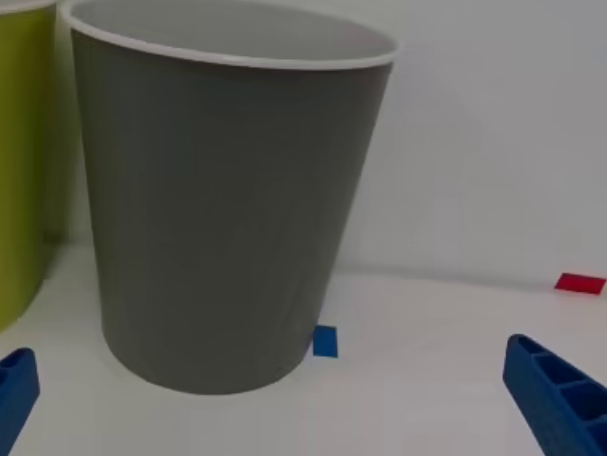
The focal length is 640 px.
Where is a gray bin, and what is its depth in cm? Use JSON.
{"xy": [222, 179], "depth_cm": 33.3}
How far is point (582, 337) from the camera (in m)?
0.522
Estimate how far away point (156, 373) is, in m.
0.410
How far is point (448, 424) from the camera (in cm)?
41.2
